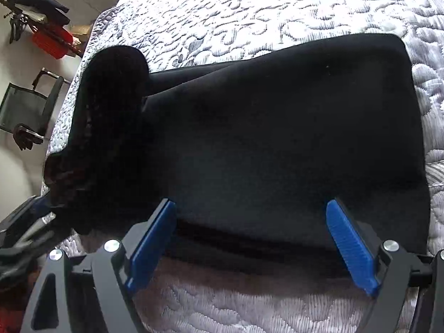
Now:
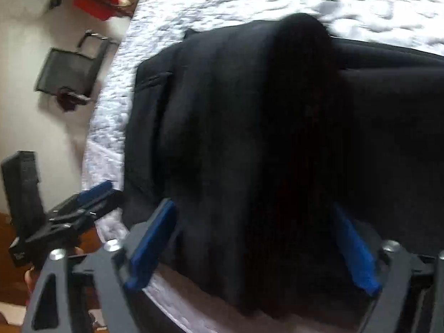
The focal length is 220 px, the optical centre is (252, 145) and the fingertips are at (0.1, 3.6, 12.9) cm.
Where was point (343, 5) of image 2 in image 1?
[204, 41]
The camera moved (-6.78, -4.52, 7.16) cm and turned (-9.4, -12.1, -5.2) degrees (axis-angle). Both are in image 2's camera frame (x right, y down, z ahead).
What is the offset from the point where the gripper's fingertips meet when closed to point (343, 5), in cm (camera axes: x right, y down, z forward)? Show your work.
Match in image 1: (204, 41)
Lens distortion: too large to triangulate
Depth ≈ 14.0 cm
Right of the camera ≈ 7.4 cm
Down from the camera ≈ -11.3 cm
From the fingertips = (right, down, depth) - fingertips = (7.4, -11.3, 14.0) - (0.1, 3.6, 12.9) = (7.3, -14.9, 1.1) cm
Is that point where the fingertips would close? no
